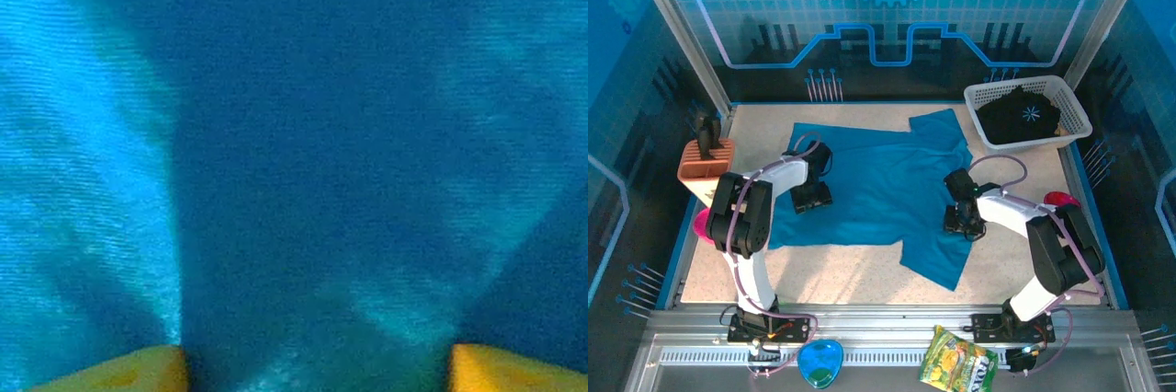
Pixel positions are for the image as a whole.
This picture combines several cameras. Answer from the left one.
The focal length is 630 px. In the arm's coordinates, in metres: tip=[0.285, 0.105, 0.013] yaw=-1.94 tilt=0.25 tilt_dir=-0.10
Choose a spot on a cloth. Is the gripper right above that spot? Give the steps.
Cloth: pixel (323, 76)
Spot straight below the gripper: (318, 378)
Error right in the image ≈ 0.002 m
Error up in the image ≈ 0.046 m
Image right, in the arm's axes = (cos(yaw), sin(yaw)) = (cos(-1.94), sin(-1.94)) = (-0.361, -0.933)
Image up, in the arm's axes = (-sin(yaw), cos(yaw)) = (0.933, -0.361)
Move = error right × image right + error up × image up = 0.002 × (-0.361, -0.933) + 0.046 × (0.933, -0.361) = (0.042, -0.018) m
New position = tip + move = (0.285, 0.105) + (0.042, -0.018) = (0.327, 0.087) m
Length of the move = √(0.042² + (-0.018)²) = 0.046 m
Lined up (within 0.02 m)? 0.046 ≥ 0.02, so no
